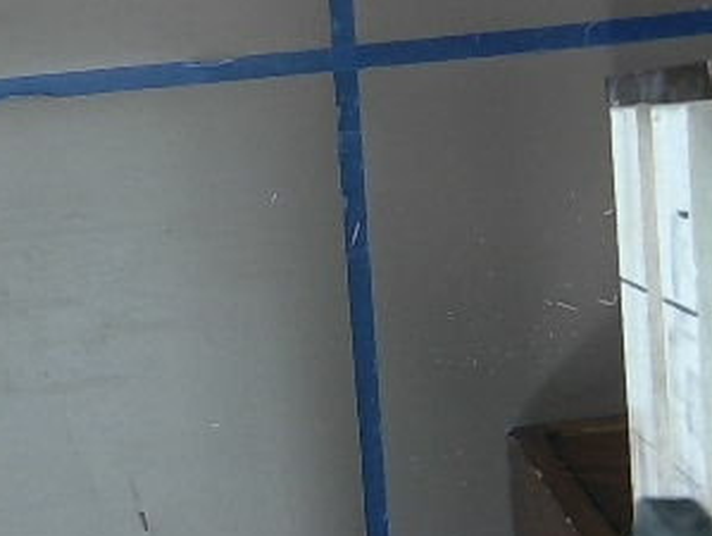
please estimate depth for the spot at (448, 234)
Tell me briefly. Somewhere near 47.4 cm.
I need to know: is the spot at (694, 384) nearer the camera than the spot at (82, 156) is? Return a boolean. true
Distance of the spot at (305, 463) from camera < 70 cm? Return a boolean. true
Estimate depth: the spot at (320, 179). Tell me briefly. 46.4 cm from the camera.
Estimate depth: the spot at (510, 239). Tell me briefly. 47.7 cm.
depth of the spot at (103, 337)
Answer in a sentence. The depth is 46.8 cm.
What distance separates the spot at (320, 179) from the spot at (103, 337)? Tell me briefly. Around 11.4 cm.
